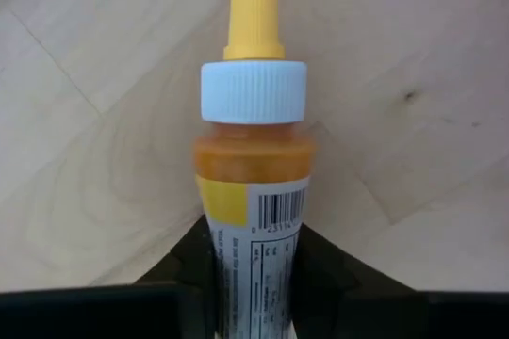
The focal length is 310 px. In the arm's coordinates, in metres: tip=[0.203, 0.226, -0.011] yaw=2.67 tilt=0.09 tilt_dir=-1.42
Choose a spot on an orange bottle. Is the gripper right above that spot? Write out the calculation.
Orange bottle: at (253, 188)
Going straight down, the gripper lands at: (248, 225)
Gap right in the picture: about 0.000 m
Gap up in the picture: about 0.027 m
Picture right, in the arm's axes = (cos(yaw), sin(yaw)) = (cos(2.67), sin(2.67)) = (-0.891, 0.454)
Picture up, in the arm's axes = (-sin(yaw), cos(yaw)) = (-0.454, -0.891)
Move = gap right * picture right + gap up * picture up = 0.000 * (-0.891, 0.454) + 0.027 * (-0.454, -0.891) = (-0.012, -0.024) m
New position = tip + move = (0.203, 0.226) + (-0.012, -0.024) = (0.191, 0.202) m
Distance to move = sqrt((-0.012)^2 + (-0.024)^2) = 0.027 m
Lined up (within 0.02 m)? 0.027 >= 0.02, so no
